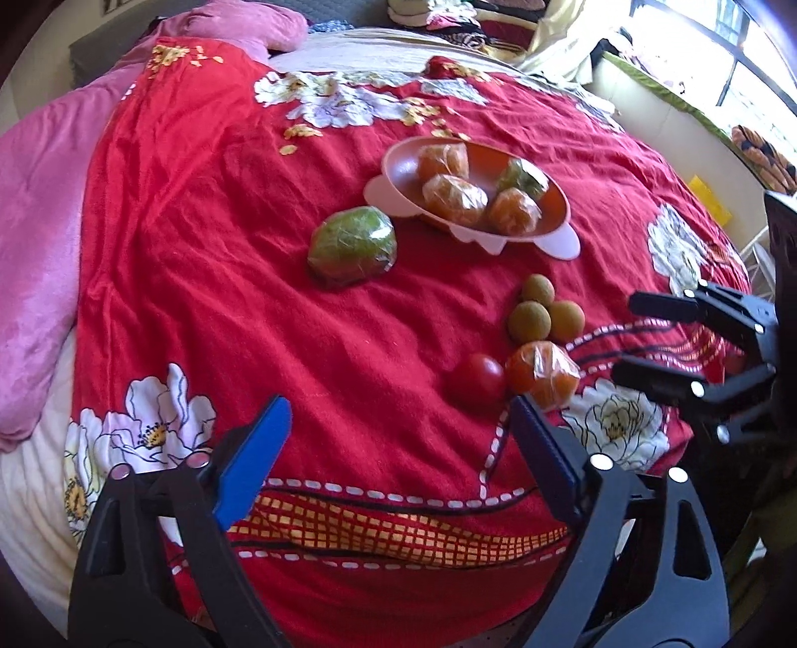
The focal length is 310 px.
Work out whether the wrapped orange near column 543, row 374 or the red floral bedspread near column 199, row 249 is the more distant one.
It's the red floral bedspread.
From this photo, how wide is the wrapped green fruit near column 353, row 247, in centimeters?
5.3 cm or so.
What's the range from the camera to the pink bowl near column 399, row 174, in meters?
0.219 m, roughly.
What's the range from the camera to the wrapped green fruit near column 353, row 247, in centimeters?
Maybe 16.3 cm.
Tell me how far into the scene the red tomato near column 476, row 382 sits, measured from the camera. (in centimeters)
It's 14.5 cm away.
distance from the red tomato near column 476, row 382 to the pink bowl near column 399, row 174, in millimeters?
I get 165 mm.
